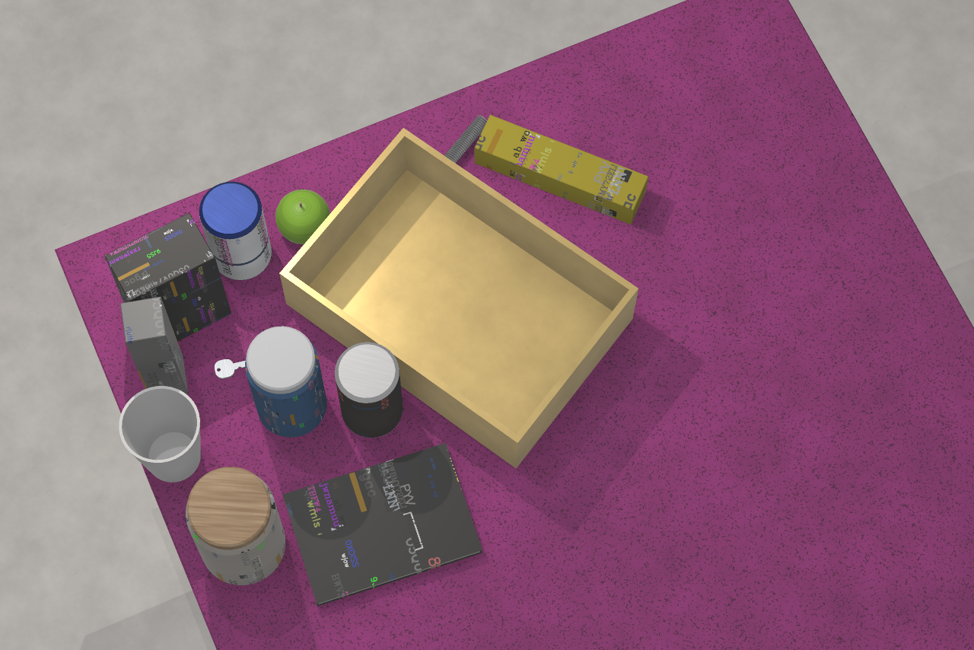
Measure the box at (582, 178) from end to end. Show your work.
True span ~ 19.2 cm
Endpoints: (479, 137), (640, 201)
Apparent span = sqrt((640 - 479)**2 + (201 - 137)**2) = 173 px
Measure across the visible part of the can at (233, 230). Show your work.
True span ~ 6.3 cm
Endpoints: (206, 238), (265, 223)
Apparent span = sqrt((265 - 206)**2 + (238 - 223)**2) = 61 px
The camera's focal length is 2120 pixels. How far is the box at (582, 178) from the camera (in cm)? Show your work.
Distance = focal length * true span / apparent span = 2120 * 19.2 / 173 = 235.3 cm
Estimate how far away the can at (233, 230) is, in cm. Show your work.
Distance = focal length * true span / apparent span = 2120 * 6.3 / 61 = 219.0 cm
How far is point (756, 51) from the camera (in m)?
2.428
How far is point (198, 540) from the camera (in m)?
2.083
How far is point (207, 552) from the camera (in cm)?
209.7
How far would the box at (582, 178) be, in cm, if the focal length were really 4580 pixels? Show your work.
Distance = focal length * true span / apparent span = 4580 * 19.2 / 173 = 508.3 cm
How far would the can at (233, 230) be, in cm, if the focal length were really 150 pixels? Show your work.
Distance = focal length * true span / apparent span = 150 * 6.3 / 61 = 15.5 cm
